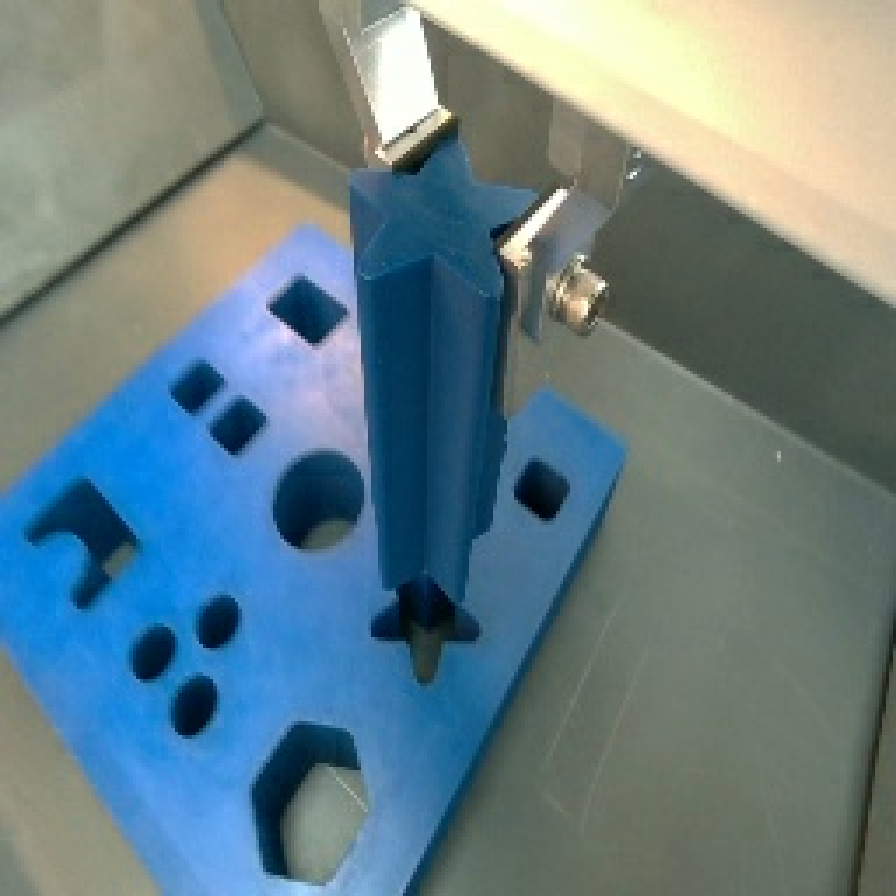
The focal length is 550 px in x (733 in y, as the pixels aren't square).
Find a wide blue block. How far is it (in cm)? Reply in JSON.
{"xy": [176, 603], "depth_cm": 23.2}
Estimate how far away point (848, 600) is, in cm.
29.1
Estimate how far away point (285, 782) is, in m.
0.228
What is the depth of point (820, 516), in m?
0.315
